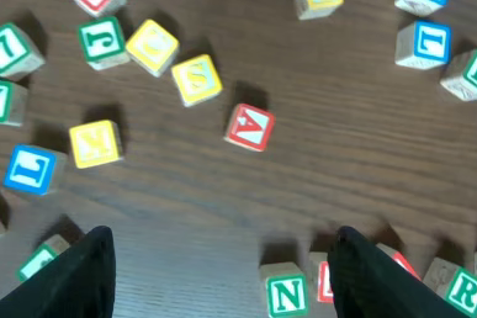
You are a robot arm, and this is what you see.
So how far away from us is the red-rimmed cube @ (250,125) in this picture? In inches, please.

Along the camera's viewing axis, the red-rimmed cube @ (250,125) is 11.9 inches out.

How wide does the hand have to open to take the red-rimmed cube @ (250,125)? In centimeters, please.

The real width of the red-rimmed cube @ (250,125) is roughly 3.1 centimeters.

